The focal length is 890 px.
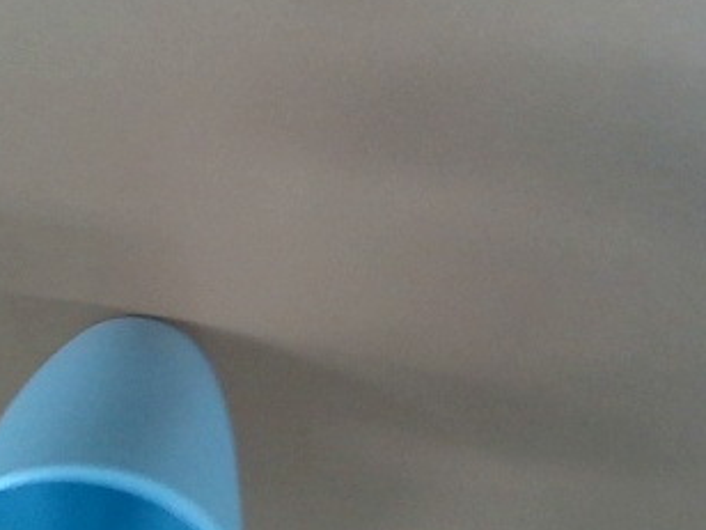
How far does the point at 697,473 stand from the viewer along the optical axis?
1.086 ft

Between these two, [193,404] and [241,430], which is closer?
[193,404]

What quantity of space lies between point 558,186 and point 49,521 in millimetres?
190

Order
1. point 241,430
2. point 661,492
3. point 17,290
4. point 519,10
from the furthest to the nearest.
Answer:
point 661,492 → point 241,430 → point 17,290 → point 519,10

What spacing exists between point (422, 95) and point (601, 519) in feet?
0.576

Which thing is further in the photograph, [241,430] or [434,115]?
[241,430]

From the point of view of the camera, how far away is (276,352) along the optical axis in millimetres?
302

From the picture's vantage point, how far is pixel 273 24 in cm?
26.2

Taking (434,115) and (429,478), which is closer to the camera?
(434,115)

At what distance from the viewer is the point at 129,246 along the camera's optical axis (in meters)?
0.285

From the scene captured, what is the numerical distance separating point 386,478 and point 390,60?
0.491ft

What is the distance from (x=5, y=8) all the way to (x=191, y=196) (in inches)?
3.06

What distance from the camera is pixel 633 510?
1.100 ft

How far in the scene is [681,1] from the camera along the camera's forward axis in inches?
10.52

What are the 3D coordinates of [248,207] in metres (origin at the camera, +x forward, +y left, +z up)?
(0.282, 0.033, 0.018)

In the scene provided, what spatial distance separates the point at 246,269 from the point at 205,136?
4.6cm

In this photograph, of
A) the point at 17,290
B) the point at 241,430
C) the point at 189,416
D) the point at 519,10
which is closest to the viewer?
the point at 189,416

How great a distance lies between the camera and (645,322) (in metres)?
0.306

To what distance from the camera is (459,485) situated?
327 mm

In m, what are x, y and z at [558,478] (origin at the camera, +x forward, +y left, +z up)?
(0.328, -0.075, -0.078)

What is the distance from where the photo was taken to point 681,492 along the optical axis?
1.094 ft

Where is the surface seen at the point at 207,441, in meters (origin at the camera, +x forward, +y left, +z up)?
(0.239, 0.040, -0.048)

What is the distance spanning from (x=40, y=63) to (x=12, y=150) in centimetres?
2.9
